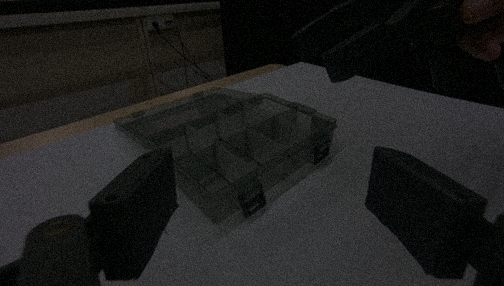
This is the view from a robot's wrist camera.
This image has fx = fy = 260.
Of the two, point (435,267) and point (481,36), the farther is point (481,36).
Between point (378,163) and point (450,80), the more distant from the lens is point (450,80).
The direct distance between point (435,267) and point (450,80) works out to 24.0 centimetres.
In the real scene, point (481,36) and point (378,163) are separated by 19.6 centimetres, point to point.
